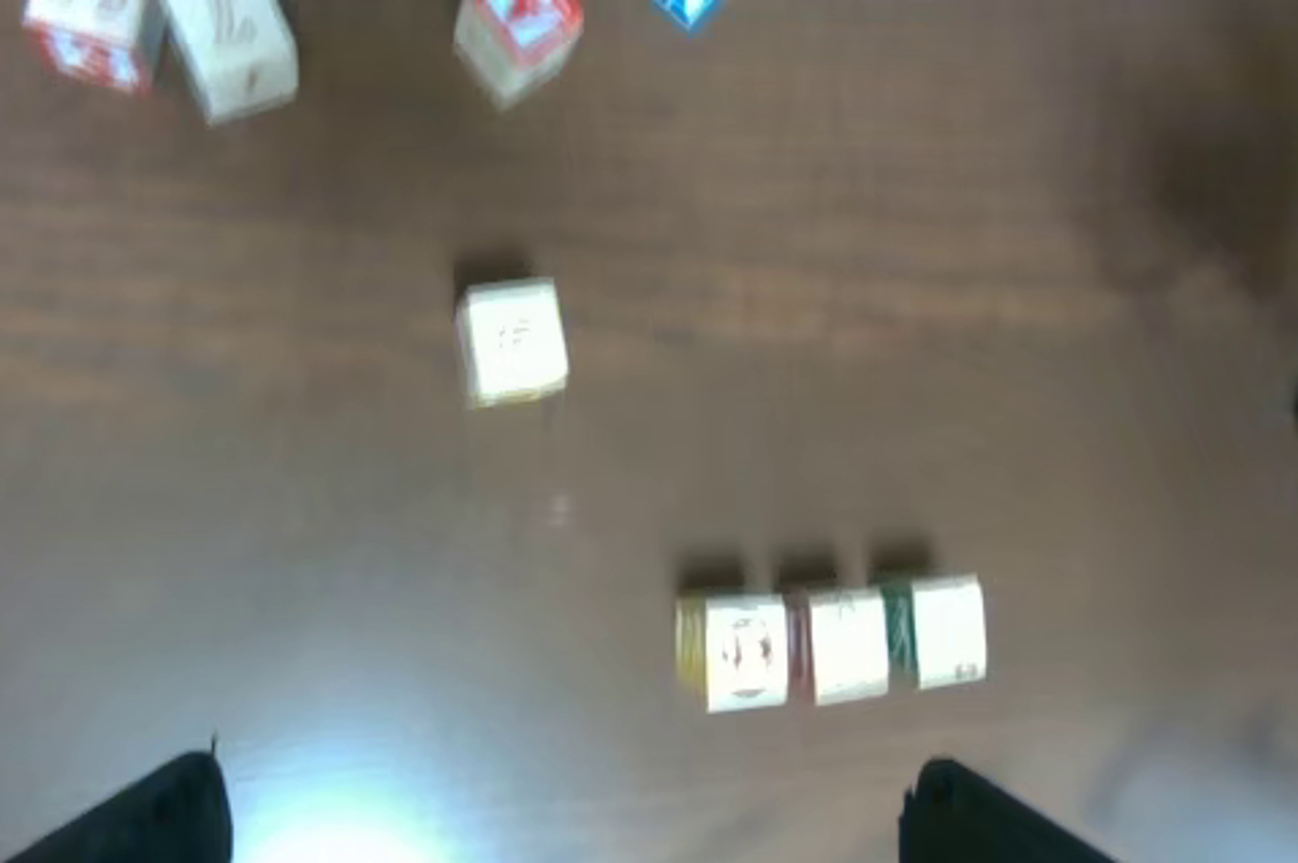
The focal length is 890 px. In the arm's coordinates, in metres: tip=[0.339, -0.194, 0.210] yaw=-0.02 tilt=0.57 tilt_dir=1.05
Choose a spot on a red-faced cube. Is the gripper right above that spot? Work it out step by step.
Red-faced cube: pixel (88, 44)
Going straight down, the gripper lands at: (380, 608)
Offset right in the picture ~ -0.090 m
Offset up in the picture ~ 0.169 m
Picture right, in the arm's axes = (cos(yaw), sin(yaw)) = (cos(-0.02), sin(-0.02)) = (1.000, -0.020)
Picture up, in the arm's axes = (-sin(yaw), cos(yaw)) = (0.020, 1.000)
Move = offset right * picture right + offset up * picture up = -0.090 * (1.000, -0.020) + 0.169 * (0.020, 1.000) = (-0.087, 0.171) m
New position = tip + move = (0.339, -0.194) + (-0.087, 0.171) = (0.252, -0.023) m
Distance to move = sqrt((-0.087)**2 + 0.171**2) = 0.192 m
Lined up (within 0.02 m)? 0.192 >= 0.02, so no
